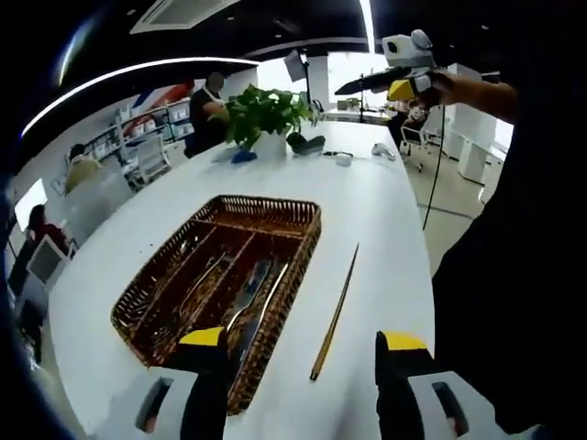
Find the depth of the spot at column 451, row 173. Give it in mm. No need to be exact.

2422 mm

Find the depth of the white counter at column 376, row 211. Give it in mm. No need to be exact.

412 mm

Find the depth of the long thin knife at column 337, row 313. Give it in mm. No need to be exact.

241 mm

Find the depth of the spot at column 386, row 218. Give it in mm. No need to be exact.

390 mm

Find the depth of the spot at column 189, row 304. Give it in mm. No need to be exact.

249 mm

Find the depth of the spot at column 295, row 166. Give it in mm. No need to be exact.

654 mm

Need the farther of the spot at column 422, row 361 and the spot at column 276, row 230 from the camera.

The spot at column 276, row 230

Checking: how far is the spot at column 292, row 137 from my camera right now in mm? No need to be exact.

740 mm

